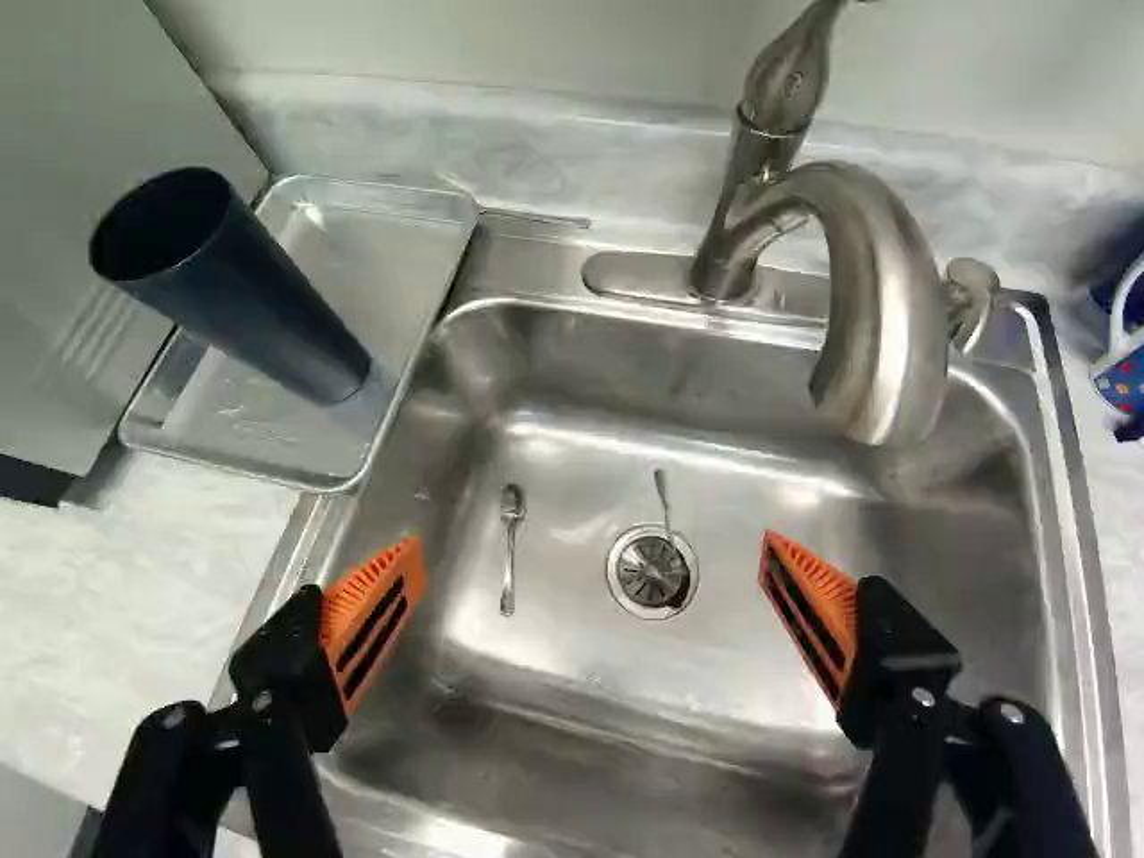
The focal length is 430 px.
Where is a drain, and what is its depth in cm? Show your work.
Pixel: (653, 580)
Edge pixels: (651, 524), (651, 617)
Span in pixels = 617 - 524 = 93 px
Real span ≈ 11.3 cm
Distance from the camera = focal length × real span / span in pixels = 430 × 11.3 / 93 = 52.2 cm
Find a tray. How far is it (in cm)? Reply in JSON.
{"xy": [379, 249], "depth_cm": 45.5}
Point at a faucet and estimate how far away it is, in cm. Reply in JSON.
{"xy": [880, 370], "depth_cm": 17.0}
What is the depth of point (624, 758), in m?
0.42
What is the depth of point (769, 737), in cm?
45.9
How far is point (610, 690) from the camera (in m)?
0.49
